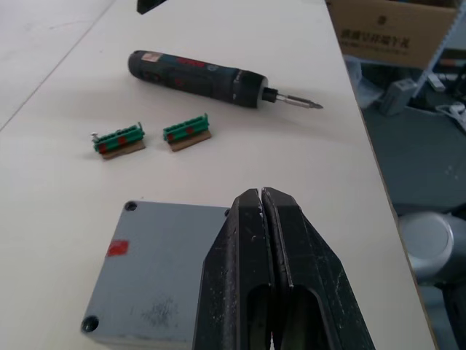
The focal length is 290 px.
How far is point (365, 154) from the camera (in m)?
0.282
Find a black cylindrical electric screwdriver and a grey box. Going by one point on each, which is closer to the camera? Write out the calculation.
Black cylindrical electric screwdriver: at (234, 85), depth ≈ 30.4 cm
Grey box: at (143, 304), depth ≈ 13.9 cm
Comparison: 13.9 < 30.4
Closer: grey box
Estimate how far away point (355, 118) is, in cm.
31.6
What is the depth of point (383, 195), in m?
0.252
